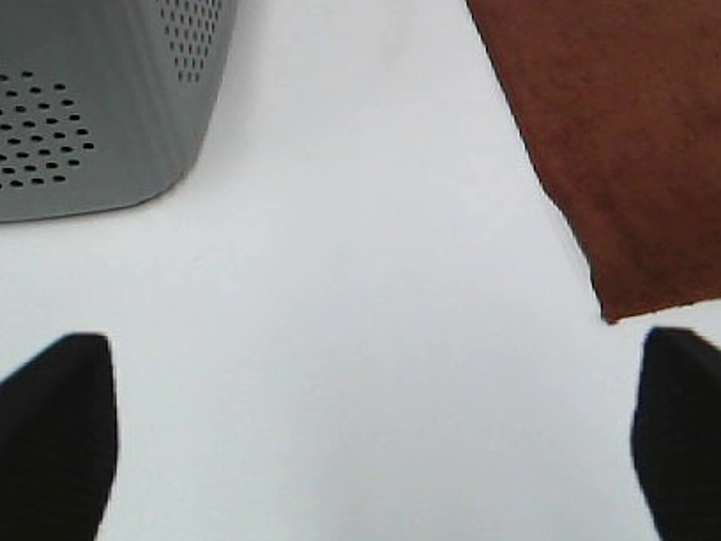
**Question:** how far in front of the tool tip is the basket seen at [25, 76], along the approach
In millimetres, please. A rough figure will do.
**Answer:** 269

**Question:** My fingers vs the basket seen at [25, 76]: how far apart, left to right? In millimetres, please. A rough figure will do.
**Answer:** 147 to the left

